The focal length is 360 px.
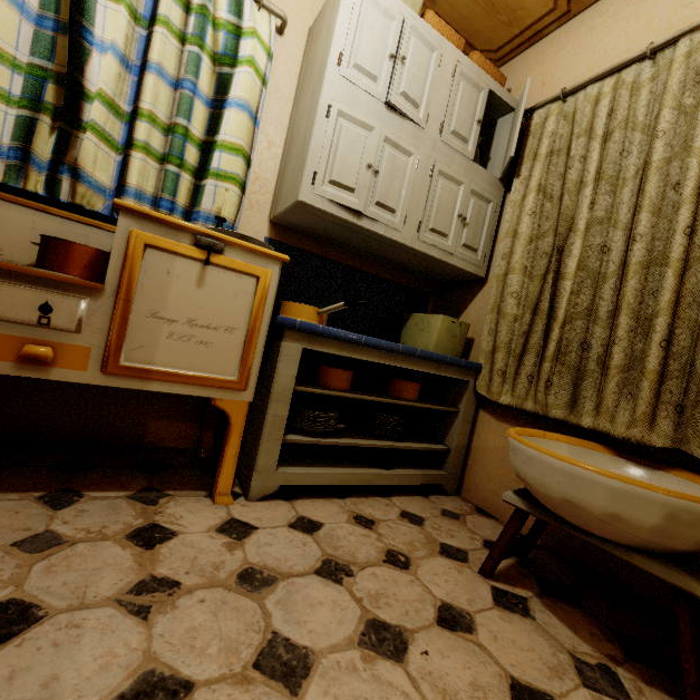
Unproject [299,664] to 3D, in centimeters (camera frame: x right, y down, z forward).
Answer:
(-12, 73, 83)

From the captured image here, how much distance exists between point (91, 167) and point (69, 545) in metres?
1.50

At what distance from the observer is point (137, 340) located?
49.4 inches

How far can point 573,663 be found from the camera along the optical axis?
40.1 inches

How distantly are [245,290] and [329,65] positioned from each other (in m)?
1.14

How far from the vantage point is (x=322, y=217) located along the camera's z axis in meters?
1.80

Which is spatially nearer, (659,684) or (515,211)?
(659,684)

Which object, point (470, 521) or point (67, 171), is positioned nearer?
point (67, 171)

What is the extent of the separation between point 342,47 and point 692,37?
1.47 m

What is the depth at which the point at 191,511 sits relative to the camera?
1368 mm

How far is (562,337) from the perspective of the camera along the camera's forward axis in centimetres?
167

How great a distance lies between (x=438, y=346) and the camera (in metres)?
2.13

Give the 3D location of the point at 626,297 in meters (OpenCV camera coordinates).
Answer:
(1.17, -0.22, 1.51)

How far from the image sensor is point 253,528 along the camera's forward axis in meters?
1.34

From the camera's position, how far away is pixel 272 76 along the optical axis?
1974 mm

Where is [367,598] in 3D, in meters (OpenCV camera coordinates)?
(0.05, 0.77, 1.10)

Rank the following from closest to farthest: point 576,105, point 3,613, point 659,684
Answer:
point 3,613
point 659,684
point 576,105

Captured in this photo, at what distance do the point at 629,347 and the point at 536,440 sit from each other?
1.78ft

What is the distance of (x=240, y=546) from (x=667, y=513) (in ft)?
4.12

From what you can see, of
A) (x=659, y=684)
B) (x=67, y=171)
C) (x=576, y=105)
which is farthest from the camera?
(x=576, y=105)

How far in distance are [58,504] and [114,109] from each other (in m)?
1.66

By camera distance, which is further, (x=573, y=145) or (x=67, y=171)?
(x=573, y=145)

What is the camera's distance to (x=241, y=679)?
0.77 m
